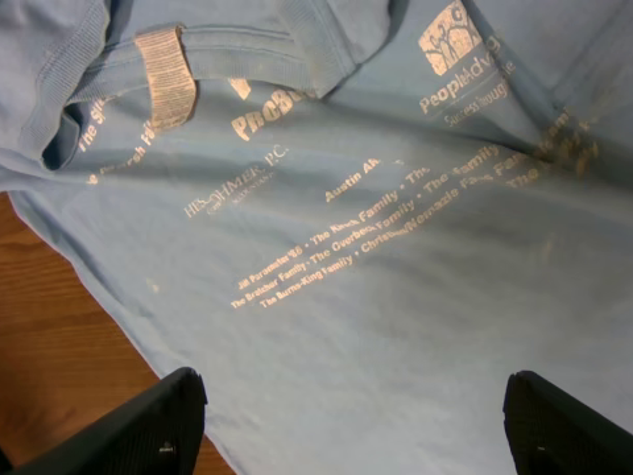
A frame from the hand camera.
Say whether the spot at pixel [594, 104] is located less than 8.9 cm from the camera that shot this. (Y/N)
N
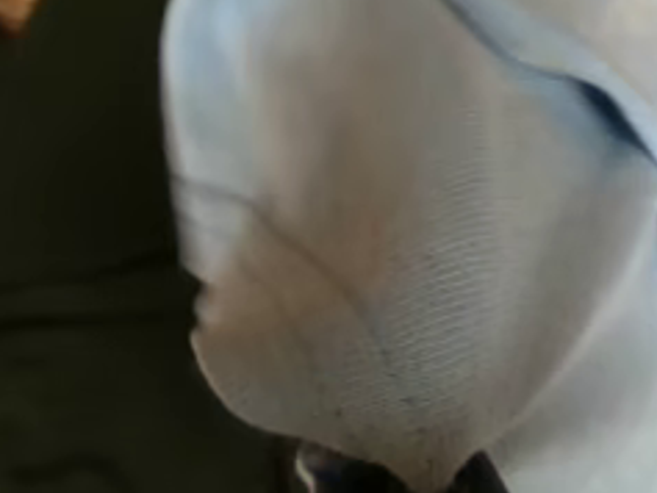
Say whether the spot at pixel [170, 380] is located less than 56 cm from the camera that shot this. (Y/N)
Y
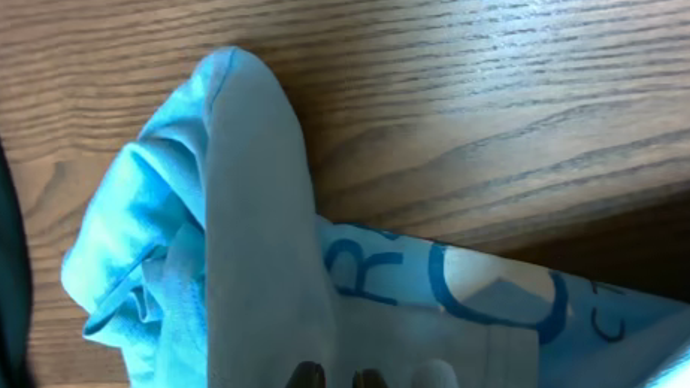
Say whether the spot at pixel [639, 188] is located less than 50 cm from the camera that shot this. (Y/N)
Y
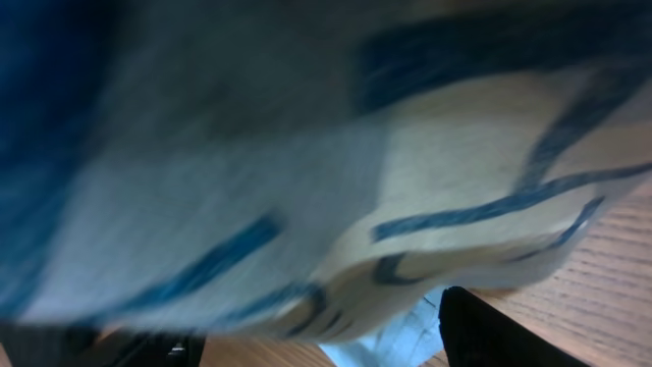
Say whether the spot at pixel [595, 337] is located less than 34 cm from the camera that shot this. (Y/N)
Y
